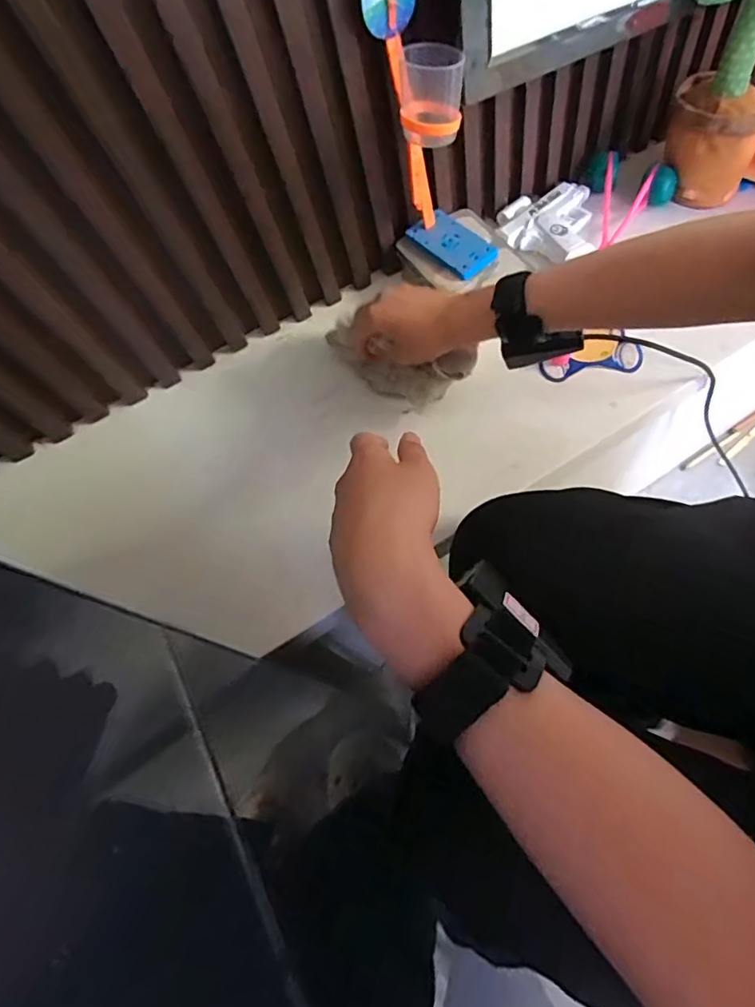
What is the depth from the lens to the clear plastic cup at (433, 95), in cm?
46.7
